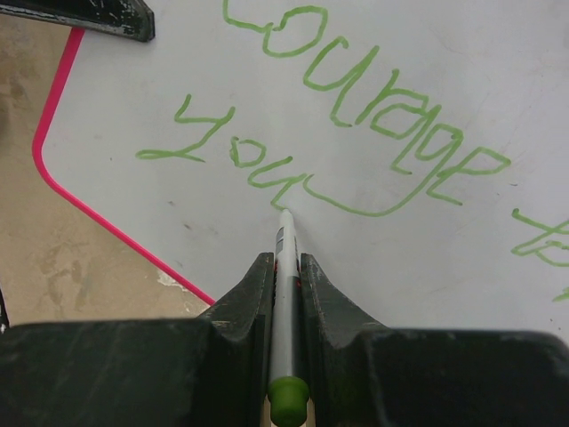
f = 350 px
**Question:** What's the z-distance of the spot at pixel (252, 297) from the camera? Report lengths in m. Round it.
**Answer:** 0.10 m.

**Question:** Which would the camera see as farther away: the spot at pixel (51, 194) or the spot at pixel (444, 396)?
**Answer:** The spot at pixel (51, 194) is more distant.

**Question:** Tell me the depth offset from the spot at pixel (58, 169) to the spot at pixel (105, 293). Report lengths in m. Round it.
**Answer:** 0.08 m more distance.

